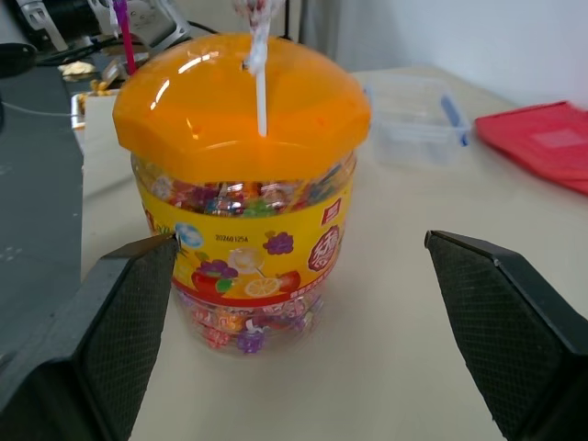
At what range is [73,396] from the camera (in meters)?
0.055

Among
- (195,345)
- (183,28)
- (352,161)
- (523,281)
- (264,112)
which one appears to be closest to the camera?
(523,281)

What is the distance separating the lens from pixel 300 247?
0.204 metres

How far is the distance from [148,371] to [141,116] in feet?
0.414

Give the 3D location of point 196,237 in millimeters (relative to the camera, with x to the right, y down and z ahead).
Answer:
(-48, 10, 192)

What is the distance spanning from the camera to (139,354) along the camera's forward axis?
0.073 meters

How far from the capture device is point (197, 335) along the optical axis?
0.299 metres

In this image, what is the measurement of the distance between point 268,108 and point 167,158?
0.168ft

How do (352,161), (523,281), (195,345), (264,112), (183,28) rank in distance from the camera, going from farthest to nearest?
(183,28) > (195,345) > (352,161) > (264,112) > (523,281)

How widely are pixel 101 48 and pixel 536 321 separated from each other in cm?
46.9

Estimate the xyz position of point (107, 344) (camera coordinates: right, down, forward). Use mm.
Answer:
(-30, 21, 61)

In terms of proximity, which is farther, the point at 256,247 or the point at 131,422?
the point at 256,247

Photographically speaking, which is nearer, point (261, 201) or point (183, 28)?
point (261, 201)

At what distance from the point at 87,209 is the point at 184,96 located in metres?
0.286

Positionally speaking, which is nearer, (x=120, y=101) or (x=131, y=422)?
(x=131, y=422)

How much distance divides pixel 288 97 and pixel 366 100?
2.35 inches

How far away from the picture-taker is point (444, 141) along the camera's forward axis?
47.7 centimetres

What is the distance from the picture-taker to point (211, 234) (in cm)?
18.8

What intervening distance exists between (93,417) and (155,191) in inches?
5.66

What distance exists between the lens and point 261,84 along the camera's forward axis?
143 mm

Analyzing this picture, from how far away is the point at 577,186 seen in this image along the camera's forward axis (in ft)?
1.516

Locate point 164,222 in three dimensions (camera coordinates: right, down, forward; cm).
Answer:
(-6.7, 0.2, 19.8)

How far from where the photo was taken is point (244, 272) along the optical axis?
0.207 meters
